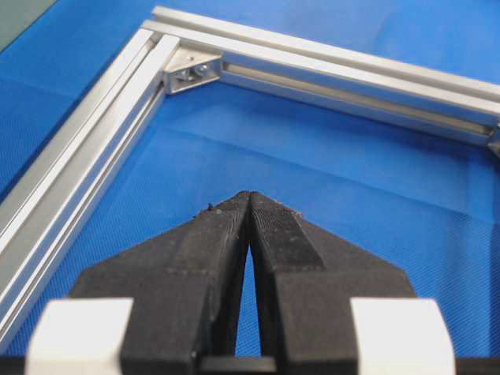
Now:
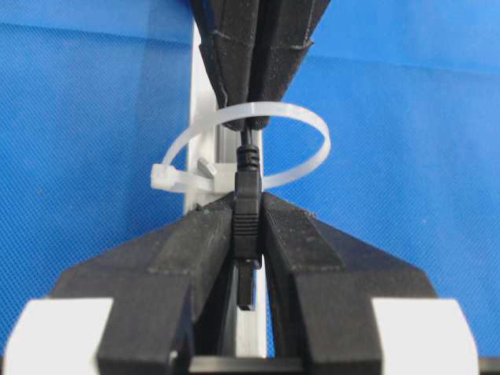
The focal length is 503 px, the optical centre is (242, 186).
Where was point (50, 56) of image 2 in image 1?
[412, 223]
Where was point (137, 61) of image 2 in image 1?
[485, 241]
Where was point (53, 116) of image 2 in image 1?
[420, 277]
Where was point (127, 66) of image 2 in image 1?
[477, 245]
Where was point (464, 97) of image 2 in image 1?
out of view
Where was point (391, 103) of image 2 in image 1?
out of view
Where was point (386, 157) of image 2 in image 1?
out of view
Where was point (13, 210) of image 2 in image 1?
hidden
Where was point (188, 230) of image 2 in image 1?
on the gripper
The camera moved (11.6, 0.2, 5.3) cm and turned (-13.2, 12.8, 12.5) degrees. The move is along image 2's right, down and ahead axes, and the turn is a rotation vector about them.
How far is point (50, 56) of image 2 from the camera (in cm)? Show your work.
Same point in image 1: (412, 223)
Lens distortion: small
With the camera's turn undone = (412, 223) rotated by (13.2, -12.8, -12.5) degrees = (287, 83)
Shift in x = 287 − 50 = 237 px
Pixels from centre = 287 − 242 = 45 px
Depth = (focal length × move right − pixels from centre × move ahead) ÷ shift = (503 × 11.6 − 45 × 5.3) ÷ 237 = (5834.8 − 238.5) ÷ 237 = 5596.3 ÷ 237 = 23.6 cm
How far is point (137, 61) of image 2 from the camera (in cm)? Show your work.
Same point in image 1: (485, 241)
Lens distortion: small
With the camera's turn undone = (485, 241) rotated by (13.2, -12.8, -12.5) degrees = (354, 86)
Shift in x = 354 − 137 = 217 px
Pixels from centre = 354 − 242 = 112 px
Depth = (focal length × move right − pixels from centre × move ahead) ÷ shift = (503 × 11.6 − 112 × 5.3) ÷ 217 = (5834.8 − 593.6) ÷ 217 = 5241.2 ÷ 217 = 24.2 cm
